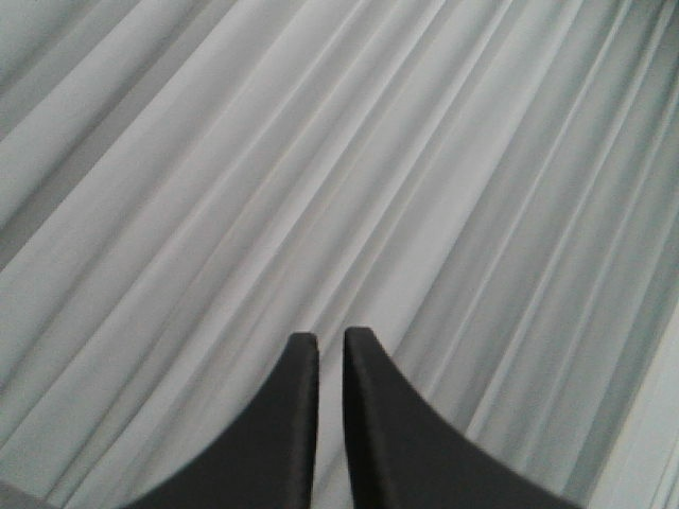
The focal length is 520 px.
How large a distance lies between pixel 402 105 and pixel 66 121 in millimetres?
580

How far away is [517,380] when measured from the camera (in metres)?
1.052

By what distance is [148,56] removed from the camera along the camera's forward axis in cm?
85.1

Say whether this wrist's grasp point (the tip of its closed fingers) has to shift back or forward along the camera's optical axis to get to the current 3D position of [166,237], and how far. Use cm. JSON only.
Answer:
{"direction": "forward", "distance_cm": 68.9}

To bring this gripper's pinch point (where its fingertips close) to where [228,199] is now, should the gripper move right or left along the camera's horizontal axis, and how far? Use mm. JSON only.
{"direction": "left", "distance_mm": 161}

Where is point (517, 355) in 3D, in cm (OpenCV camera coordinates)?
(37.4, 24.5, 105.2)

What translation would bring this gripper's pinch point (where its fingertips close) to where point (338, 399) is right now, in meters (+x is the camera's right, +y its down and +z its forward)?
(0.018, 0.256, 0.787)

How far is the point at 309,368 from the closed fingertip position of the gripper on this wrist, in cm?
2.2

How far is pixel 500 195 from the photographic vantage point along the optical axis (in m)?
1.075

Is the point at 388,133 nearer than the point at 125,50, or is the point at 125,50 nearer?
the point at 125,50

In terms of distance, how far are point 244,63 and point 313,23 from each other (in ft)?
0.563

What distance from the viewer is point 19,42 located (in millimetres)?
761

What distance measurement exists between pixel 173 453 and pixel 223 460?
0.840 metres

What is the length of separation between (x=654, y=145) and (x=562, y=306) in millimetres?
591

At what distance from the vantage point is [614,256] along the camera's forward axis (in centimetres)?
121.1

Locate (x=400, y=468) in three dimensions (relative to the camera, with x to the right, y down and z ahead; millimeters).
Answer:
(9, 30, 68)

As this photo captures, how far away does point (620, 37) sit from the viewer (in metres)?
1.348

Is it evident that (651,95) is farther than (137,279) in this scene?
Yes

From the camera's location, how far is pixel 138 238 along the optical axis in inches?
31.57

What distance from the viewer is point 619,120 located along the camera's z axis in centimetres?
130.0

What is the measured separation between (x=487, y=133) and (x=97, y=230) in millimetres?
757

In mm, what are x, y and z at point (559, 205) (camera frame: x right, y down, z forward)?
(500, -59, 1148)

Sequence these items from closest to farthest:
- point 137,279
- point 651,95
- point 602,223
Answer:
point 137,279 → point 602,223 → point 651,95

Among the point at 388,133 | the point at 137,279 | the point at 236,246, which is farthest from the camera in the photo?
the point at 388,133

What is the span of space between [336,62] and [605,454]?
98.6 cm

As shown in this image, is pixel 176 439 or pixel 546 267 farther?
pixel 546 267

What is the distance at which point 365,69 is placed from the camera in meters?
1.004
